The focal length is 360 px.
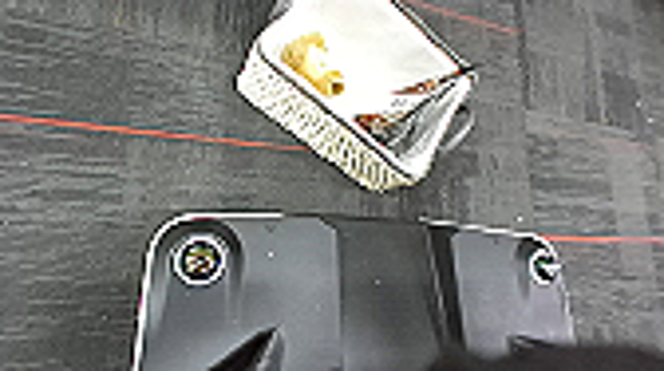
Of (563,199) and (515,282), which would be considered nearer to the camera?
(515,282)

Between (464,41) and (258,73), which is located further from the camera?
(464,41)

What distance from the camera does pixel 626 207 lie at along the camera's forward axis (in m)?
1.169

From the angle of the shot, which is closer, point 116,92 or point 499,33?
point 116,92

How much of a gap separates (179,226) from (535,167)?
1.011m

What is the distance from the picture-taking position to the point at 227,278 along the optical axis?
41.0 centimetres

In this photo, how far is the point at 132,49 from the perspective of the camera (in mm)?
664

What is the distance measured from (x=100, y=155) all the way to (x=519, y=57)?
1152 millimetres

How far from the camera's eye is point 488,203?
0.948 m

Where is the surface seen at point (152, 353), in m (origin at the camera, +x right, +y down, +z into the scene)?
(-0.183, 0.165, 0.367)

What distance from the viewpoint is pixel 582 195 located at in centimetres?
109.8

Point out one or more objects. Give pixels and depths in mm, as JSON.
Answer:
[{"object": "dark grey carpet tiles", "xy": [88, 199], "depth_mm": 601}, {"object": "wicker basket", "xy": [361, 92], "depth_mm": 812}]

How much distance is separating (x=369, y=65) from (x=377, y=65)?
18mm

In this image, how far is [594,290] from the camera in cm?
105.0

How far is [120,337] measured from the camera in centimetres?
58.9

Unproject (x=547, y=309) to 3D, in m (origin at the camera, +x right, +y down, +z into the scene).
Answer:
(0.360, 0.188, 0.576)

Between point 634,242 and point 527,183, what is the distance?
0.494 metres

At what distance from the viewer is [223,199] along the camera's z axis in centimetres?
68.9
